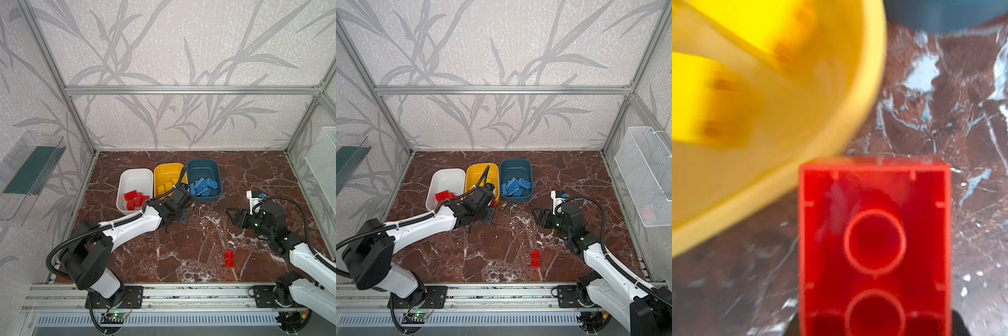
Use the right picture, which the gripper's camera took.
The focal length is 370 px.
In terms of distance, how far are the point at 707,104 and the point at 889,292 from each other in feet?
0.363

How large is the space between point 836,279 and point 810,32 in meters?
0.118

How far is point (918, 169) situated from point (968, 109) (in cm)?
11.6

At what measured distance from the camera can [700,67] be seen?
0.152 metres

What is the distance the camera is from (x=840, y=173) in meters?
0.082

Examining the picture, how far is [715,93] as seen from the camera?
0.156 m

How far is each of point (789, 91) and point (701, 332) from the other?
11.1 centimetres

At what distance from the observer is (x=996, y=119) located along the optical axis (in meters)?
0.175

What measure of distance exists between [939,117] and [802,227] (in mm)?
121

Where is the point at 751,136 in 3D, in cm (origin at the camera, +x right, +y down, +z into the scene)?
(-4.2, -1.5, 18.1)

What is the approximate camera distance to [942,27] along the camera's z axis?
0.160m

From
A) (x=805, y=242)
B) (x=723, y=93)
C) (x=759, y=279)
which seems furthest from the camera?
(x=759, y=279)

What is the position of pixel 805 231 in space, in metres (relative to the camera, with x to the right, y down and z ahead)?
(-0.006, 0.011, 0.077)

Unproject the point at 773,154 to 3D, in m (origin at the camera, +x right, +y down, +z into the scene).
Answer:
(-0.031, -0.007, 0.180)

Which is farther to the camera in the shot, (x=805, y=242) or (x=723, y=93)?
(x=723, y=93)

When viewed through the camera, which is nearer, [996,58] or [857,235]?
[857,235]

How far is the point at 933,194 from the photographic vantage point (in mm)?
76

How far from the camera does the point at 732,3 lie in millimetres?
152

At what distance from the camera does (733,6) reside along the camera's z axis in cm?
15.2

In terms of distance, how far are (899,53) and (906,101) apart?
2.4cm

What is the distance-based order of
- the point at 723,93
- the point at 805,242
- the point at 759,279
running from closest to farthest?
the point at 805,242, the point at 723,93, the point at 759,279

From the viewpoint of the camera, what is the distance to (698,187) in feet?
0.598

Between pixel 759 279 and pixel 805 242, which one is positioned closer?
pixel 805 242
